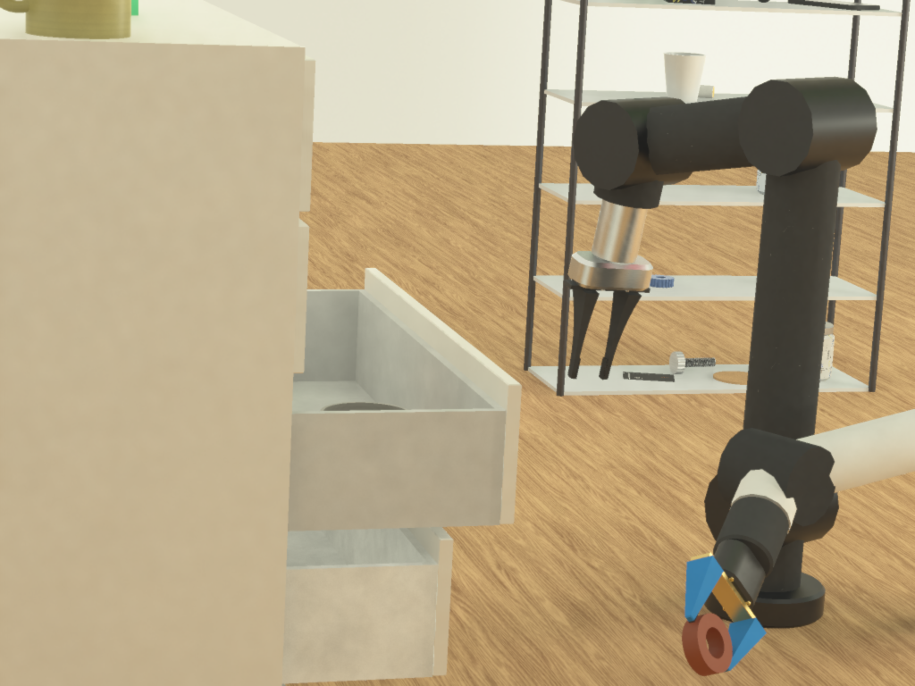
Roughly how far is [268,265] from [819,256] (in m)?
0.90

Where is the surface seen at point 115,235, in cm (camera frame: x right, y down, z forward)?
(-27.4, -8.6, 186.4)

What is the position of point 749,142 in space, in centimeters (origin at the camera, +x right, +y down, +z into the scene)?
(32.5, -22.3, 259.3)

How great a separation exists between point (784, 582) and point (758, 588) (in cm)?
28.5

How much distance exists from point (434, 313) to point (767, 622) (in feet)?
5.92

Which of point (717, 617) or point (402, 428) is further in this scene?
point (717, 617)

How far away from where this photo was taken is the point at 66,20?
1844 millimetres

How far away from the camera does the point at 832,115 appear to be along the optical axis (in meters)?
2.55

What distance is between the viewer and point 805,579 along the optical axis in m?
2.74

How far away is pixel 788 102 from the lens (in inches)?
100.29

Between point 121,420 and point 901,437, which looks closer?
point 121,420

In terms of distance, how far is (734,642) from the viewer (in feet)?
7.79

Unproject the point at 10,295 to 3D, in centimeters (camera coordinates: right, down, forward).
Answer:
(-35.6, -3.8, 185.2)

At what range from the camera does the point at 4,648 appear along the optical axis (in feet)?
6.27

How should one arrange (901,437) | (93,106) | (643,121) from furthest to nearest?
(643,121) > (901,437) > (93,106)

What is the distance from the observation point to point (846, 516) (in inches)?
123.59

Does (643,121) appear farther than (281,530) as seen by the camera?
Yes

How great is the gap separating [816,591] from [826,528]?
75 mm

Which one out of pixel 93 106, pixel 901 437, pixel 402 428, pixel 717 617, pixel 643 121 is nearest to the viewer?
pixel 93 106

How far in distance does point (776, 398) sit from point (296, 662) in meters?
0.83

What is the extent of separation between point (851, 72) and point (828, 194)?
1.43m

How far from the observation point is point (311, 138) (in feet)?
6.24

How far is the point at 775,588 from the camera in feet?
8.79
